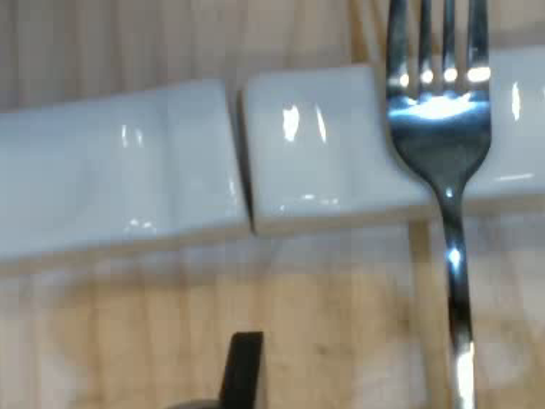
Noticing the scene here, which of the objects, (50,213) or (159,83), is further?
(159,83)

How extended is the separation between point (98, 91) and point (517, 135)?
119 millimetres

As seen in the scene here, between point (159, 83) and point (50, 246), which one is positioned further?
point (159, 83)

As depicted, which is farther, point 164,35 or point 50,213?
point 164,35

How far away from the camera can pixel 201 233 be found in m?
0.23

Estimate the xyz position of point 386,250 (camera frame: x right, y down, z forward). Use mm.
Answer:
(32, 13, 245)

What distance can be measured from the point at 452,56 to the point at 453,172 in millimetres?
30

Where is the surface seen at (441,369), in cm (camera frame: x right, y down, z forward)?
(4.7, 4.6, 24.0)

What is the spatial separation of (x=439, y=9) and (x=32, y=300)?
139 mm

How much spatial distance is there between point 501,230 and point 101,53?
126 mm

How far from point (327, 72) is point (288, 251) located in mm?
52

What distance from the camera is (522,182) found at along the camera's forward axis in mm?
226

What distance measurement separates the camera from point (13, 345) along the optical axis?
0.806ft

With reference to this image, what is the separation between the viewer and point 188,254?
24.6cm

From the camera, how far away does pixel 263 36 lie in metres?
0.25

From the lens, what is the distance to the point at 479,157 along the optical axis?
0.732ft

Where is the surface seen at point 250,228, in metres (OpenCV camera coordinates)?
(-0.006, 0.007, 0.237)

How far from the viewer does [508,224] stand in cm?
24.4

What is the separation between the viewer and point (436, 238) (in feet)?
0.80

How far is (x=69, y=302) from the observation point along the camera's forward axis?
24.7cm
